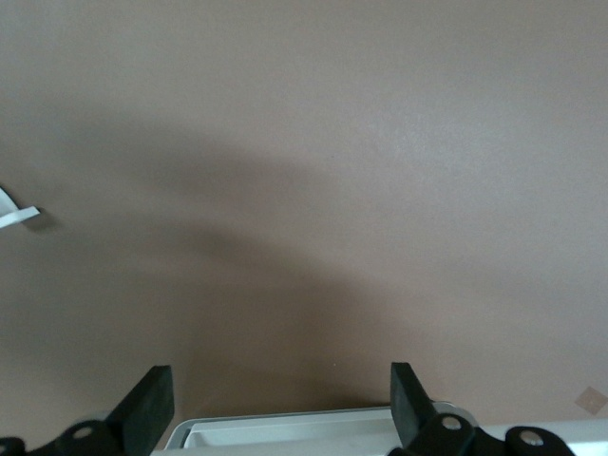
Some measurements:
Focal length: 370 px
Up or down from the gripper's aim in the wrist cam: how far to the white curved clip?
A. 6 centimeters up
B. 6 centimeters down
-> A
How far do the fingertips need to slide left or right to match up with the white curved clip?
A. 24 centimeters to the right
B. 24 centimeters to the left
-> B
fingertips to the white curved clip, forward component along the approach axis only?
A. 47 centimeters
B. 15 centimeters
C. 32 centimeters
D. 22 centimeters
-> B
